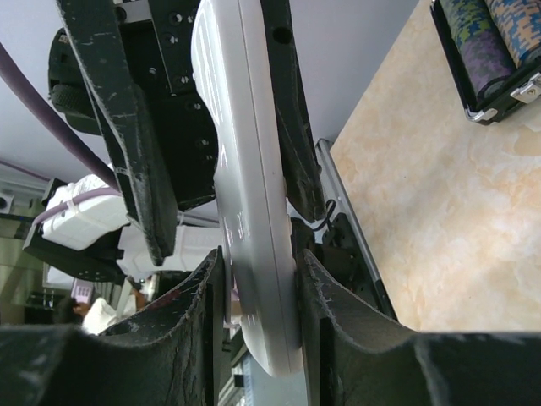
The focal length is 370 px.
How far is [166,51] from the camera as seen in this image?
0.162m

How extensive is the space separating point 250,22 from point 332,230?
0.532 m

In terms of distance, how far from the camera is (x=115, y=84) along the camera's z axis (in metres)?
0.138

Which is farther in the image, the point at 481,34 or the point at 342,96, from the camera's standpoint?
the point at 342,96

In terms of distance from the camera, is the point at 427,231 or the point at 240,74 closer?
the point at 240,74

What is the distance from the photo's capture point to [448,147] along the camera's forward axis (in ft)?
1.431

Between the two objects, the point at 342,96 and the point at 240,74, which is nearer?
the point at 240,74

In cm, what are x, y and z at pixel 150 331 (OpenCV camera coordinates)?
(-2.3, 2.5, 7.1)

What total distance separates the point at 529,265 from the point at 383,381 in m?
0.353

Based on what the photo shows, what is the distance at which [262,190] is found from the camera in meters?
0.108

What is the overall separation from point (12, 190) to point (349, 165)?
0.674 m

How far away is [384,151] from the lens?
0.554 m

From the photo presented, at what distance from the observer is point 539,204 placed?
1.055ft

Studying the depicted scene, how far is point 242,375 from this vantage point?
861 millimetres

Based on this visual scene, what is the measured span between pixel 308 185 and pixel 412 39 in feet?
1.769

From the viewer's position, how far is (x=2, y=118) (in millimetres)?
661

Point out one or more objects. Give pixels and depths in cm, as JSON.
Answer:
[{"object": "remote", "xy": [249, 169], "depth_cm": 10.7}]

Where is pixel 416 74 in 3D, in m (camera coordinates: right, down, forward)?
(0.210, -0.186, 0.523)
